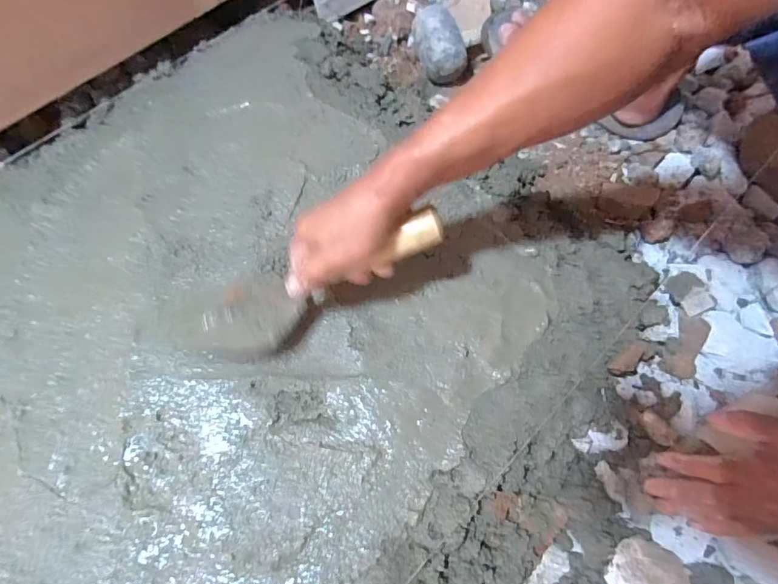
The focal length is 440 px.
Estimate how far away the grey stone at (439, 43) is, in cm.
58.7
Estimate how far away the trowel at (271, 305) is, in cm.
40.7
